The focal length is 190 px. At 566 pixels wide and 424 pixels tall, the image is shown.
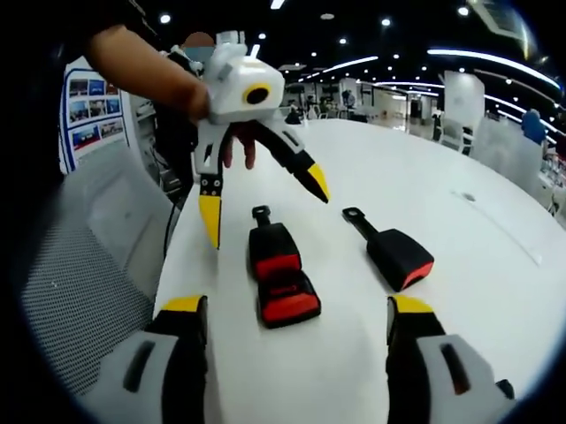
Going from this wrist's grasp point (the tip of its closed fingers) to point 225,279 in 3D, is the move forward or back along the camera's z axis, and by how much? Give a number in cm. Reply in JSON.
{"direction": "forward", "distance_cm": 6.7}

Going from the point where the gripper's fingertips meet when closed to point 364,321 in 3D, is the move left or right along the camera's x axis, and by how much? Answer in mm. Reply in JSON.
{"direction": "right", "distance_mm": 63}

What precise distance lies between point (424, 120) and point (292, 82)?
433.1 centimetres

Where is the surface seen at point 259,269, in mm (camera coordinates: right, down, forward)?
(-29, 52, 172)

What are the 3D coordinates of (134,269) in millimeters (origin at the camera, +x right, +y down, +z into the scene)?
(-208, 73, 178)

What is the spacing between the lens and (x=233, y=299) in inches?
6.70

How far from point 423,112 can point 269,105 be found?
20.625 feet

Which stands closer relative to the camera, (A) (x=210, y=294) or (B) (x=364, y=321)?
(B) (x=364, y=321)

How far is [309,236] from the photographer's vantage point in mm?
243

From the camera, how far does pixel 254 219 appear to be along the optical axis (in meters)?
0.287

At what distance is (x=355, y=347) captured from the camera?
11.9cm

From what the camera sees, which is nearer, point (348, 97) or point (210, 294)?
point (210, 294)

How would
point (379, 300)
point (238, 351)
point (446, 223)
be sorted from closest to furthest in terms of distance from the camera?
1. point (238, 351)
2. point (379, 300)
3. point (446, 223)

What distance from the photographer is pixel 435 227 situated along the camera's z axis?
0.225 m

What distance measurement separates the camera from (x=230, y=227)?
274 mm

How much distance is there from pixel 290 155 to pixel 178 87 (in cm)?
19.3

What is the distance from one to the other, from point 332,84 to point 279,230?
6.440 metres

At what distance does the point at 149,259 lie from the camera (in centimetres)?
21.8

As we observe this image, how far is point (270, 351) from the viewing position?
0.408ft

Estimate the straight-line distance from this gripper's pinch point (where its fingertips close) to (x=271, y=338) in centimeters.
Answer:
4.9

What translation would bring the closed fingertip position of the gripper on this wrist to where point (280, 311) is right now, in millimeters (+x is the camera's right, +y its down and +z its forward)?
(-11, 14, 10)

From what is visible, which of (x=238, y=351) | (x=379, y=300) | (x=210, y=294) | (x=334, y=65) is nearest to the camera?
(x=238, y=351)

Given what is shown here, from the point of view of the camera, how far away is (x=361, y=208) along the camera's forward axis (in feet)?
0.941

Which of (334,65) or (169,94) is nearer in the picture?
(169,94)

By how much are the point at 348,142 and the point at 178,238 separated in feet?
2.238

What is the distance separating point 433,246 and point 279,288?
20.9 centimetres

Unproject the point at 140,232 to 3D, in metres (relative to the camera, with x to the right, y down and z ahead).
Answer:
(-0.230, 0.026, 0.219)
